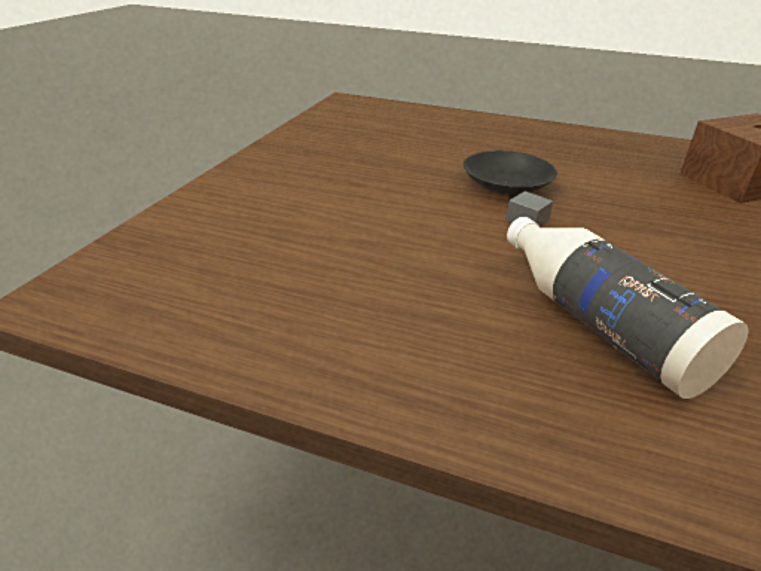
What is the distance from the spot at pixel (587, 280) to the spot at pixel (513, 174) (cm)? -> approx. 33.0 cm
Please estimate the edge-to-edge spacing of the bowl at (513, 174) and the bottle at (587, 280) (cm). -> approx. 12.0 cm
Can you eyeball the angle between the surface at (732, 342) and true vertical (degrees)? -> approx. 0 degrees
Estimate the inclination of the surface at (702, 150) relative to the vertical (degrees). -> approx. 0 degrees
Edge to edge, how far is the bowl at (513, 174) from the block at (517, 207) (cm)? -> approx. 1.5 cm
